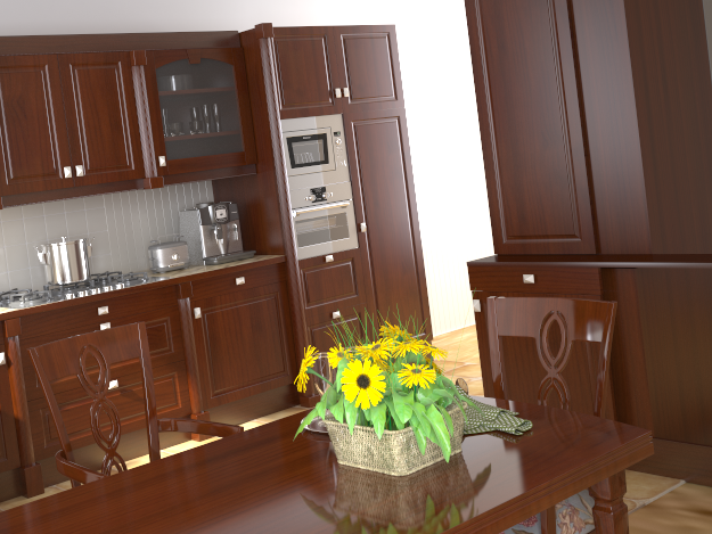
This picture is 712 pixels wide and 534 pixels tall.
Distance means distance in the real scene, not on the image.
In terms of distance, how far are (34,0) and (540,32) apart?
260 cm

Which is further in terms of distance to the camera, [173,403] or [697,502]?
[173,403]

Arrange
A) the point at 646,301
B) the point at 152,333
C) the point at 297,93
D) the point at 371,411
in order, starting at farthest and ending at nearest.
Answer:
the point at 297,93 → the point at 152,333 → the point at 646,301 → the point at 371,411

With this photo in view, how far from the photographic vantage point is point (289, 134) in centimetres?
538

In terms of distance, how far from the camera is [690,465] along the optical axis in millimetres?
3745

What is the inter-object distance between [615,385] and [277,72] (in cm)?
247

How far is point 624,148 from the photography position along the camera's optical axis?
12.6ft

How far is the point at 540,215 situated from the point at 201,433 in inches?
80.8

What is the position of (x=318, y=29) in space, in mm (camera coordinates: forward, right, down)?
(5504, -206, -1319)

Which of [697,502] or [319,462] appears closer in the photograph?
[319,462]

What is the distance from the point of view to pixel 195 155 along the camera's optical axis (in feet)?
16.7

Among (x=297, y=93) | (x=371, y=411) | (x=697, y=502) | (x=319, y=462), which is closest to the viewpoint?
(x=371, y=411)

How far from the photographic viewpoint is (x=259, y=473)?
1876mm

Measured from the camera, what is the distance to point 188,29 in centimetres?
560

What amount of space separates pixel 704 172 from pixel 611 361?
34.2 inches

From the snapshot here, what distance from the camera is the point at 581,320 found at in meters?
2.24

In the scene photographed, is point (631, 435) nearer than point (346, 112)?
Yes

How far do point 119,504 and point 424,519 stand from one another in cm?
56

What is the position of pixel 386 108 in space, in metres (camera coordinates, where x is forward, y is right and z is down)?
(5.86, 0.18, -0.93)

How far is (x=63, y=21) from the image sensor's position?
5.08 meters

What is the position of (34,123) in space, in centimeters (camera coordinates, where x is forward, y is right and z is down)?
(450, -147, -66)

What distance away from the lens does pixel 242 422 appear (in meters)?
5.20

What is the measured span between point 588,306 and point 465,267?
16.3 ft
